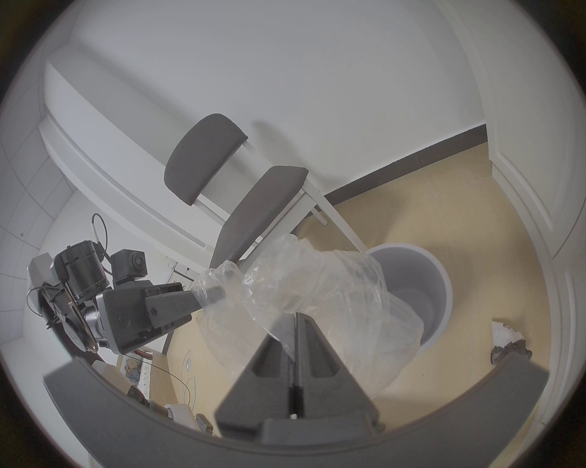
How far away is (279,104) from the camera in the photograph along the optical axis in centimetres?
53.4

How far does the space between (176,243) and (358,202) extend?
1.395 metres

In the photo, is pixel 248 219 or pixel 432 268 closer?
pixel 432 268

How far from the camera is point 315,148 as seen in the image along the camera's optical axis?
2.206ft

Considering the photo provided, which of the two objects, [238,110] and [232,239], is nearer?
[232,239]

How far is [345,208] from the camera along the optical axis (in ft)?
2.751

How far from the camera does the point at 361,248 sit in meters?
0.508

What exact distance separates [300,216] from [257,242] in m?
0.123

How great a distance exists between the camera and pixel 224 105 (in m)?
0.559

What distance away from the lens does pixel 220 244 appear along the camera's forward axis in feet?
1.571

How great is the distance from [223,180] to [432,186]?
0.981 m

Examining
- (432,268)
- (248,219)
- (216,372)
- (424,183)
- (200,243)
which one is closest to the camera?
(432,268)

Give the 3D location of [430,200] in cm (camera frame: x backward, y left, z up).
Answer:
(-49.0, -53.4, 13.1)

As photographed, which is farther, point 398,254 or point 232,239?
point 232,239

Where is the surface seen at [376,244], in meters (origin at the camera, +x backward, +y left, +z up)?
(-0.585, -0.330, -0.040)

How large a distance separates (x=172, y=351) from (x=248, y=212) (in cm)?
280.3

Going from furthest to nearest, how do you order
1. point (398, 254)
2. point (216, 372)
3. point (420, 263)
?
point (216, 372) → point (398, 254) → point (420, 263)

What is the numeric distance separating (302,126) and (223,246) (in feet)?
1.906

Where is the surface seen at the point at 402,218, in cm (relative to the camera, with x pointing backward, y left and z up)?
(-55.3, -43.7, 6.6)

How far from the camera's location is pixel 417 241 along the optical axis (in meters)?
0.463

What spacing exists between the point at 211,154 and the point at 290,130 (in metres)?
0.357

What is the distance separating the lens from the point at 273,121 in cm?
60.4

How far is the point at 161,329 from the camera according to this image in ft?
0.340
